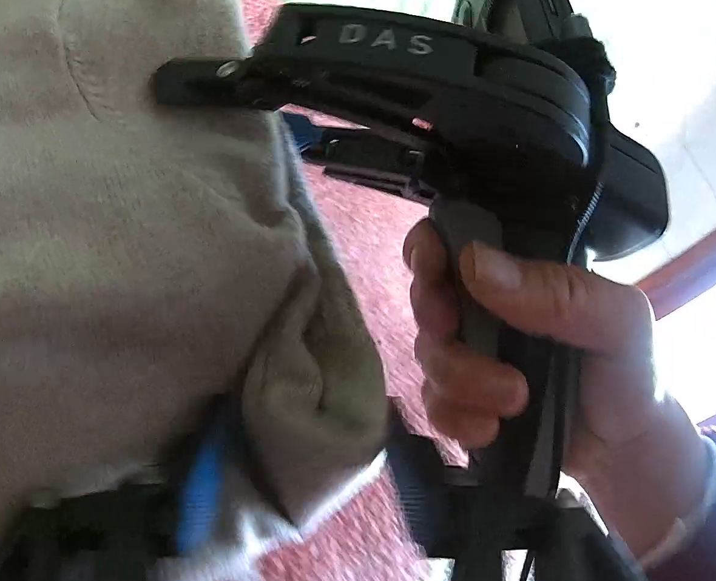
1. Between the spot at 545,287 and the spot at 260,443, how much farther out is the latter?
Approximately 2.4 cm.
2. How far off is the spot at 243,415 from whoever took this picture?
Looks like 11.0 cm.
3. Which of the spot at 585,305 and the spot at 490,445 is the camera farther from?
The spot at 490,445, by depth.
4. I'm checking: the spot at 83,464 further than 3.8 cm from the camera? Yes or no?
Yes
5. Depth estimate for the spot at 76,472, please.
Its depth is about 7.8 cm.
